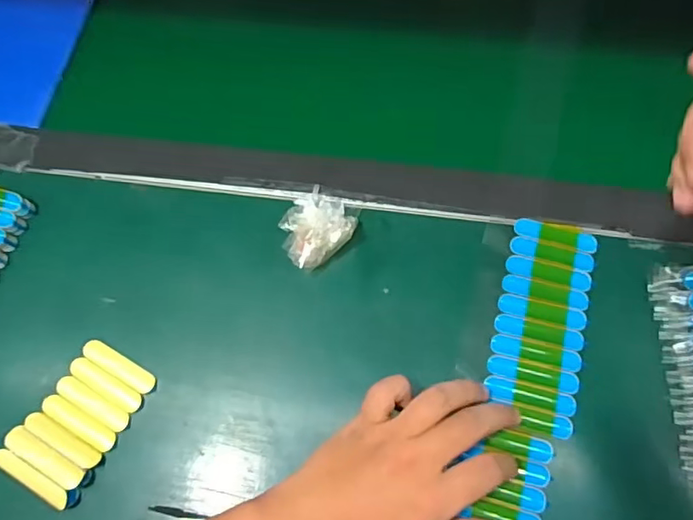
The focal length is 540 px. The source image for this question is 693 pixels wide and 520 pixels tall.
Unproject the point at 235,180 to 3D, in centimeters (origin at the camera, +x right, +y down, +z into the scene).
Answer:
(-9.3, -6.6, 45.4)

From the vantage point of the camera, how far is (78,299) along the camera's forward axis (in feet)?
1.40

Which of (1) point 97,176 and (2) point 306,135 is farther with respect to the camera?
(2) point 306,135

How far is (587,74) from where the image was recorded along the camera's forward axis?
45.1 centimetres

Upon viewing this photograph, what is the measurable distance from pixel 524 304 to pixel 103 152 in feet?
1.41

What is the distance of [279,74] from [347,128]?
5.14 inches

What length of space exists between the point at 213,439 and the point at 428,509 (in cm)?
15.7

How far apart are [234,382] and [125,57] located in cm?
39.0

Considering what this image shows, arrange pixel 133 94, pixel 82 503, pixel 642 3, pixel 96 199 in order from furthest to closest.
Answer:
pixel 642 3 > pixel 133 94 > pixel 96 199 > pixel 82 503

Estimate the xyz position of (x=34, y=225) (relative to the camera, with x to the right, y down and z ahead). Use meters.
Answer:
(-0.257, -0.029, 0.447)

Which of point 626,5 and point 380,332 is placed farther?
point 626,5

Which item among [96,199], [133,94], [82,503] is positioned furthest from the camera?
[133,94]

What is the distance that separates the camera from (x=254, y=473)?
372 millimetres

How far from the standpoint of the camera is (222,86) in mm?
696

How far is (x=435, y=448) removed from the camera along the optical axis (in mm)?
323

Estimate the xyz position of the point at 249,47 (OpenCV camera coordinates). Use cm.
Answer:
(-12.6, -27.7, 70.4)

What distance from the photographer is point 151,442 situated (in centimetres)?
38.3

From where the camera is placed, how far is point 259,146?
746mm

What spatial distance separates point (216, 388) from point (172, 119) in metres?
0.38

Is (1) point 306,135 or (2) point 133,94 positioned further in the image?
(1) point 306,135

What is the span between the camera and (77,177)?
1.506ft

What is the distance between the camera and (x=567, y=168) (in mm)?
447

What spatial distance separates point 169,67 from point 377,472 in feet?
1.71
